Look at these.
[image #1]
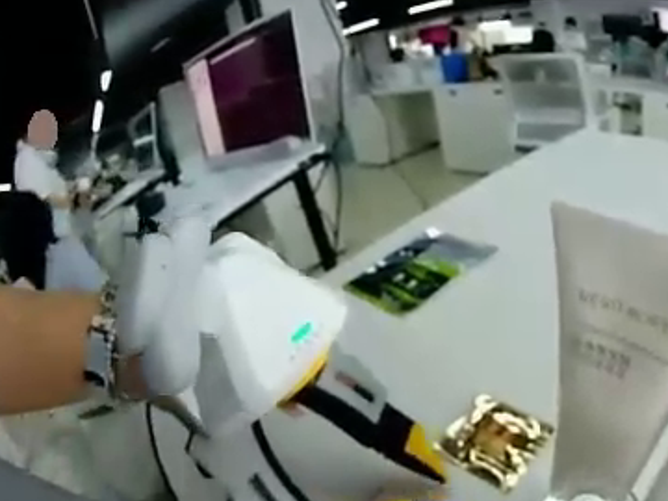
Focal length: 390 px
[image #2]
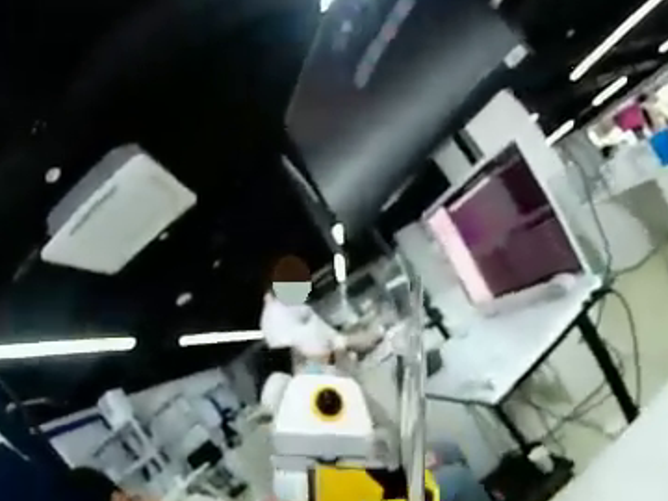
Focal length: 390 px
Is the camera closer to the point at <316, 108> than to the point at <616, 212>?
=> yes
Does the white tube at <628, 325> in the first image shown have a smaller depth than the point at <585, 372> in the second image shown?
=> yes
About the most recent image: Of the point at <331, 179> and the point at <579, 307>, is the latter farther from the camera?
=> no
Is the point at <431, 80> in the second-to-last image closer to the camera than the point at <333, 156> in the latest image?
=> no
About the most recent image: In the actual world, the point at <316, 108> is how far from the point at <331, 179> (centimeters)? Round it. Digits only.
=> 17
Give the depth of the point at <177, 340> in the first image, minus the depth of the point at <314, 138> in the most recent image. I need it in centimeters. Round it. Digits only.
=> -78
